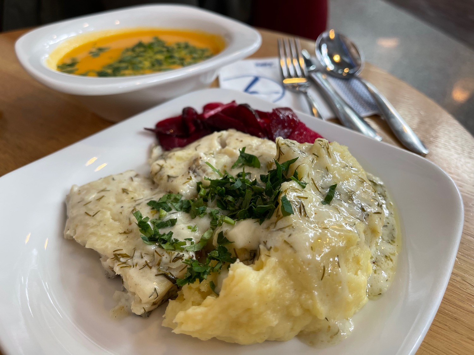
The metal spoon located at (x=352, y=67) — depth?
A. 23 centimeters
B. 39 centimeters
B. 39 centimeters
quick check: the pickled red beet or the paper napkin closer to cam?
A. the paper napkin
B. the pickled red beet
B. the pickled red beet
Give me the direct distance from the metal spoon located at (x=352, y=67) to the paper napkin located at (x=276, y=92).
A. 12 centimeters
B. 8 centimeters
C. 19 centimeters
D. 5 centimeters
B. 8 centimeters
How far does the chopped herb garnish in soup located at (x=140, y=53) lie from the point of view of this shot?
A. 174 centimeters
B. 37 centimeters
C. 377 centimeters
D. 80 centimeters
B. 37 centimeters
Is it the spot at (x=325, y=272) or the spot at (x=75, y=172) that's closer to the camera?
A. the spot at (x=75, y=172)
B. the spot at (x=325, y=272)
B. the spot at (x=325, y=272)
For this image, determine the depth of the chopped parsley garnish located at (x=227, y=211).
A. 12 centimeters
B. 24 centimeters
B. 24 centimeters
